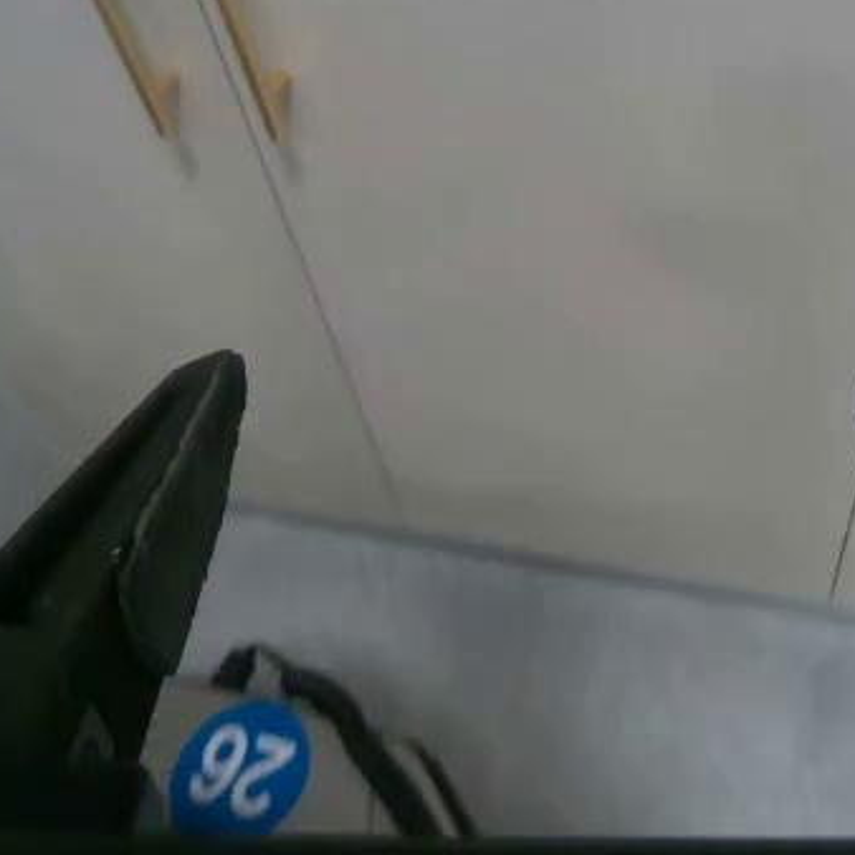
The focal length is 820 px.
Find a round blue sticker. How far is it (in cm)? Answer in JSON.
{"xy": [241, 767], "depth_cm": 57.4}
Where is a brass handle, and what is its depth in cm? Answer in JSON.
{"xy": [153, 79], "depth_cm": 50.9}
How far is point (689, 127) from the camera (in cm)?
43.0
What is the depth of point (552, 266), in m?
0.530
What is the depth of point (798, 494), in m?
0.621
